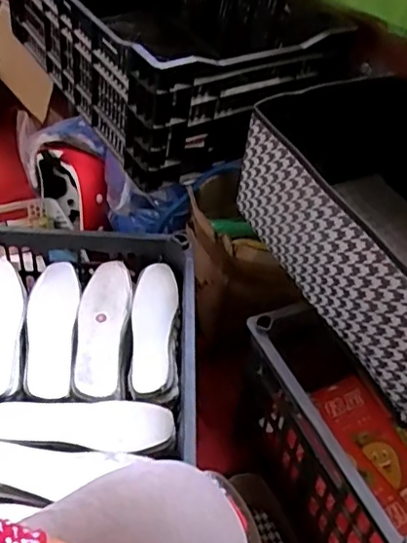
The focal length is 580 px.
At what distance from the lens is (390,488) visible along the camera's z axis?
821mm

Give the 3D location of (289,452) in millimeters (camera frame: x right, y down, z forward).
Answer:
(114, 240, 790)

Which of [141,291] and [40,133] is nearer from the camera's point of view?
[141,291]

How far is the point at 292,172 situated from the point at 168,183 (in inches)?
11.37

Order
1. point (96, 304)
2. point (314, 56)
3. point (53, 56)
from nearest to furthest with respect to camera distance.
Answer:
point (96, 304) < point (314, 56) < point (53, 56)

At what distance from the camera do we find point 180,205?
1.017 m

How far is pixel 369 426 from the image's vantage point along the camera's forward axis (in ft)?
2.924

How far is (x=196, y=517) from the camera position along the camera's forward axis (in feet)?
1.180

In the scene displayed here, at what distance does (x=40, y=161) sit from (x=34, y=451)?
28.52 inches

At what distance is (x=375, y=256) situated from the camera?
0.628 meters

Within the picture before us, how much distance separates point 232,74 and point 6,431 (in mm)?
587

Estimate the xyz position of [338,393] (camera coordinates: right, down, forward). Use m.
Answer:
(0.210, 0.190, 0.927)

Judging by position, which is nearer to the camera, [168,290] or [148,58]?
[148,58]

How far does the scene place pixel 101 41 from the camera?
885mm

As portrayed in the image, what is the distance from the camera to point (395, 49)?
102.5cm

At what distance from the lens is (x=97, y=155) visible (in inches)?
48.31

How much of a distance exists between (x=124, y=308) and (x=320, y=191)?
32.5cm

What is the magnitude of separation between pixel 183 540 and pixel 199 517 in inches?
0.63

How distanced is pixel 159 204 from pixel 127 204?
0.087m

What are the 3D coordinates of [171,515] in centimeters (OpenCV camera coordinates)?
(-1.9, 14.6, 35.7)

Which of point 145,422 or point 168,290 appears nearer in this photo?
point 145,422

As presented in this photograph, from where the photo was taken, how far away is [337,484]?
662mm

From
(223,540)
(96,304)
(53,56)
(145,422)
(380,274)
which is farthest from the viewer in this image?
(53,56)
